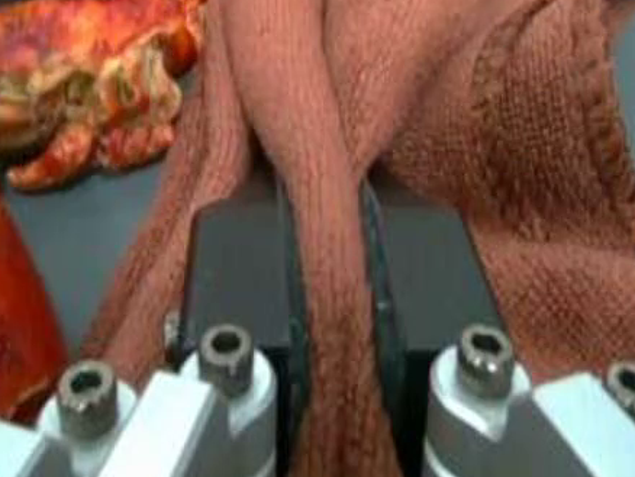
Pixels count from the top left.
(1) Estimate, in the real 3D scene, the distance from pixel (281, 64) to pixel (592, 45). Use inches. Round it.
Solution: 2 inches
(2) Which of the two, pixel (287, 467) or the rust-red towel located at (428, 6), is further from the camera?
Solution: the rust-red towel located at (428, 6)
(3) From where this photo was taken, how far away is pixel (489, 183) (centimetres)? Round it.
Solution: 14 centimetres
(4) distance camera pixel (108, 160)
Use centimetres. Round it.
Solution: 16 centimetres
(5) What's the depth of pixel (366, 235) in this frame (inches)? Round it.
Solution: 4 inches
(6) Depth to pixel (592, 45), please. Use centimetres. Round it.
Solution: 13 centimetres
